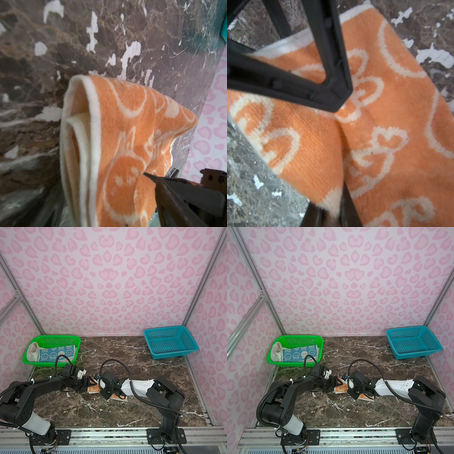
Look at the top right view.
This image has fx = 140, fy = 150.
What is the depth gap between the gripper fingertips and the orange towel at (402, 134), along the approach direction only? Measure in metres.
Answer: 0.018 metres in the pointing direction.
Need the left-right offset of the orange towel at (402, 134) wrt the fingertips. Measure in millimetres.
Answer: From here, 52 millimetres to the right.
